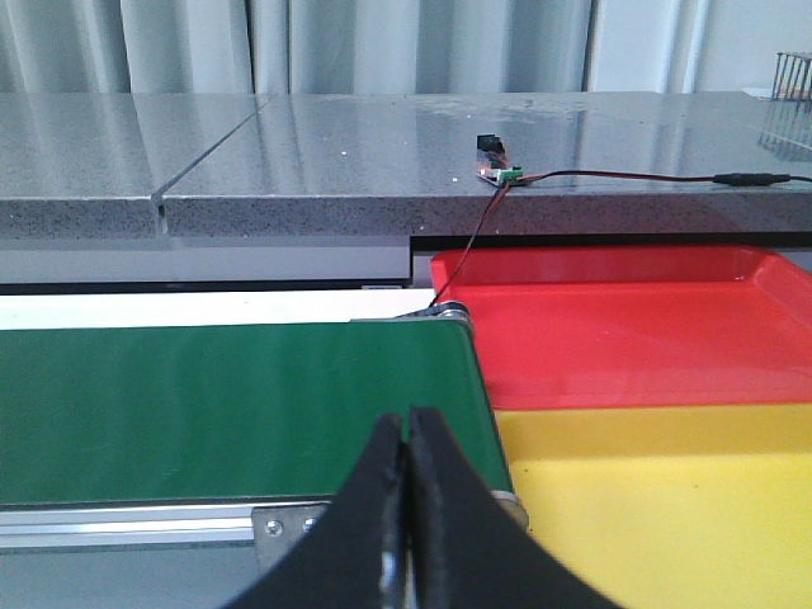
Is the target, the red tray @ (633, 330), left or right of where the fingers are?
Right.
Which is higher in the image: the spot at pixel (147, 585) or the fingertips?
The fingertips.
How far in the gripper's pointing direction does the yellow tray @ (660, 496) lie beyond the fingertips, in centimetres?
18.0 cm.
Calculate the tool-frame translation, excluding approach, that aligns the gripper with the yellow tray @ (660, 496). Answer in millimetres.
Right: 139 mm, down: 155 mm.
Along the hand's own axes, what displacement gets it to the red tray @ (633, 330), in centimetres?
Right: 18.8 cm, down: 13.9 cm, forward: 36.5 cm.
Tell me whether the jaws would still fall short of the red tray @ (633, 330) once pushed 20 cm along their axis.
Yes.
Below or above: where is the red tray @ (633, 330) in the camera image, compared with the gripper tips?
Above.
